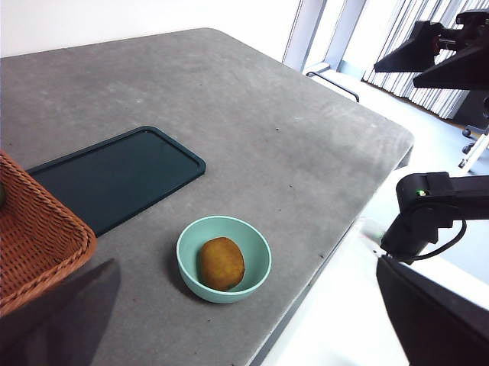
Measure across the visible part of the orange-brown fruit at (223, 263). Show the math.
Physical size: about 5.9 cm
Edges: (198, 269), (243, 259)
Size in the image = sqrt((243 - 198)^2 + (269 - 259)^2) = 46 px
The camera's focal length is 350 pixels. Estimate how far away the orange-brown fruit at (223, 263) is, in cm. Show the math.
Distance from the camera = focal length * physical size / size in the image = 350 * 5.9 / 46 = 44.9 cm
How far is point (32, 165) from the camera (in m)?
0.534
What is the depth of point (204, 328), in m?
0.410
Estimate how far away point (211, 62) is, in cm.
99.2
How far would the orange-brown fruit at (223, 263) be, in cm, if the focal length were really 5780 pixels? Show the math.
Distance from the camera = focal length * physical size / size in the image = 5780 * 5.9 / 46 = 741.3 cm
